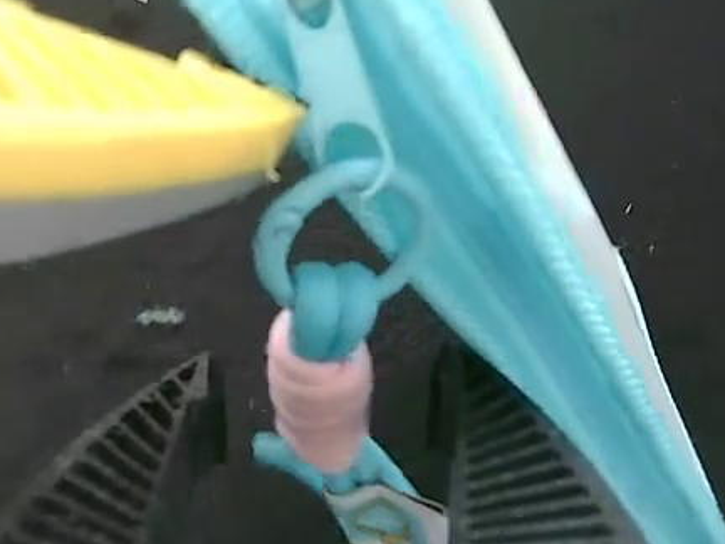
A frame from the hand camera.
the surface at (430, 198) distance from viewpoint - 10.9 centimeters
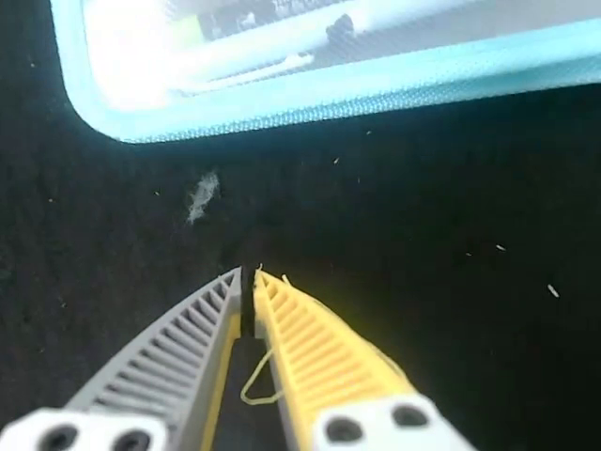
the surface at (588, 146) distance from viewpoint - 13.8 centimeters
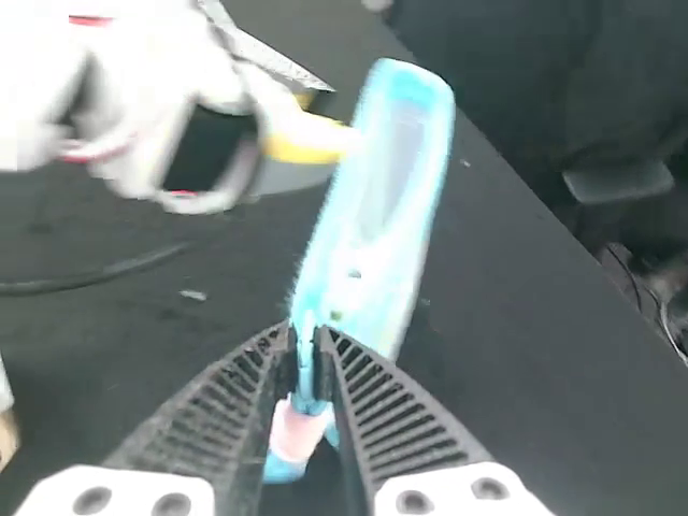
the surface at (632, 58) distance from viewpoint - 59.7 centimeters
